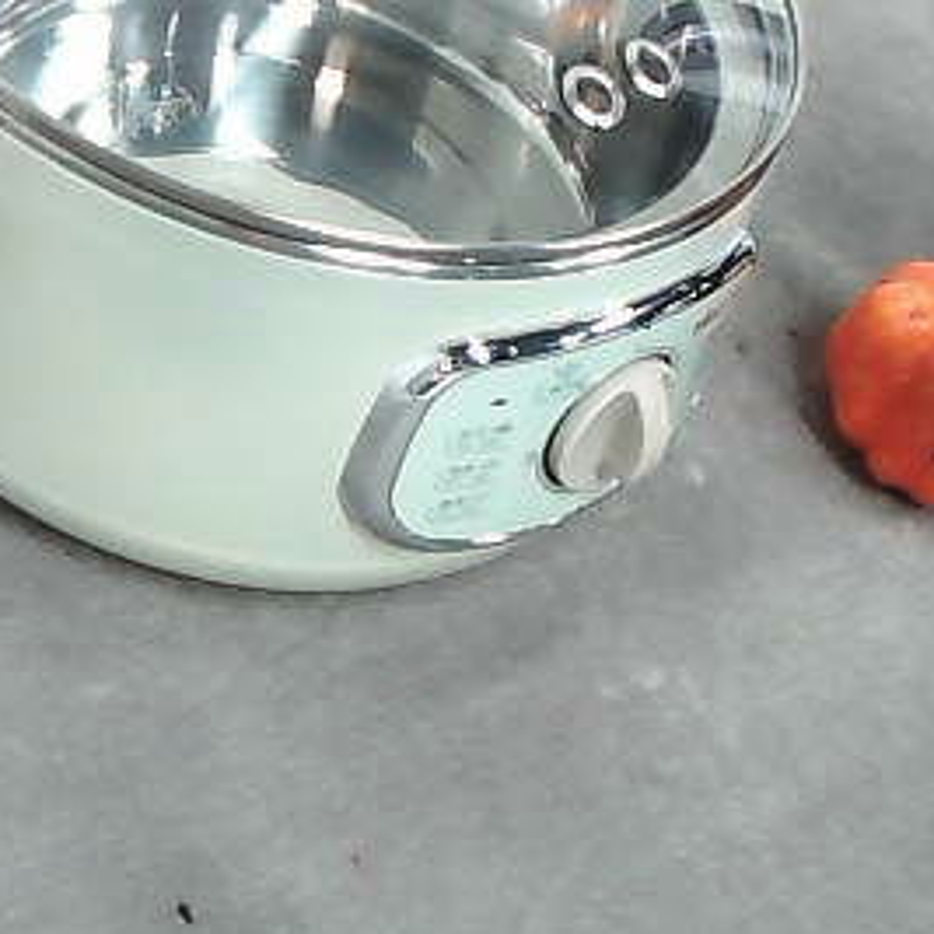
1. Would a rightward swipe starting at the knob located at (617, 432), as seen by the camera, head toward the lid?
No.
2. If you scatter-plot the objects' pixel coordinates on matplotlib's default y-up axes without inverting them, which of the lid or the knob is plotted lower?
The lid.
3. If a strip of tape covers one side edge of the picture far enough to hide the lid but not the knob, which edge is it on: right or left?
Left.
4. Suppose a robot must pull the pot located at (306, 82), not push it, so it lines up with the image centre. Which side of the pot located at (306, 82) should the gripper hold, left or right?
Right.
